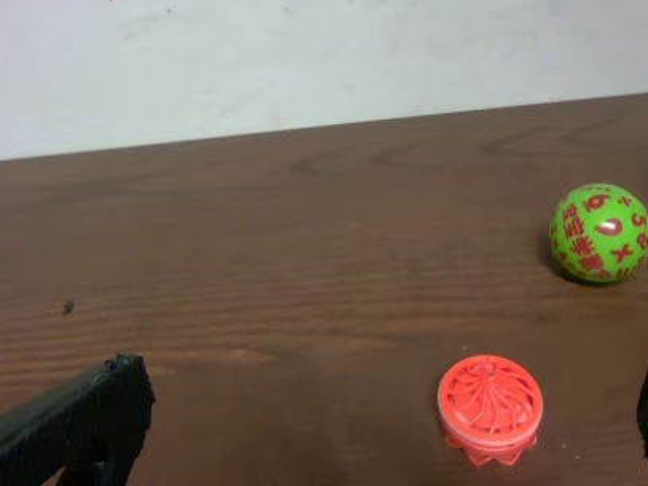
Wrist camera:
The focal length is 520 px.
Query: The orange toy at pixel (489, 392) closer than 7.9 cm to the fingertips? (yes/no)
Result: no
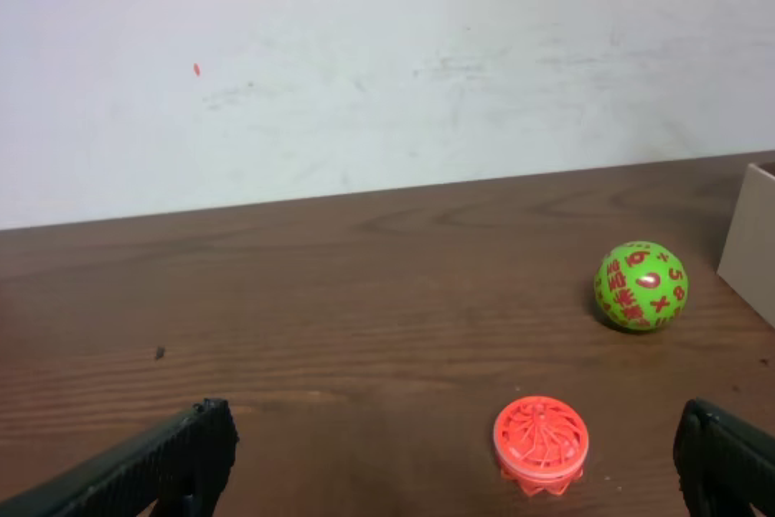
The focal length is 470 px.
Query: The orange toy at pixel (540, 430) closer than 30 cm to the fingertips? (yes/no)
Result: yes
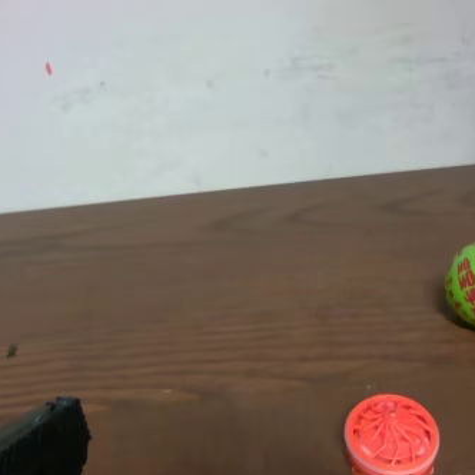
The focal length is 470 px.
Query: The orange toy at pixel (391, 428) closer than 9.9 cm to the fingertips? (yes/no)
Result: no
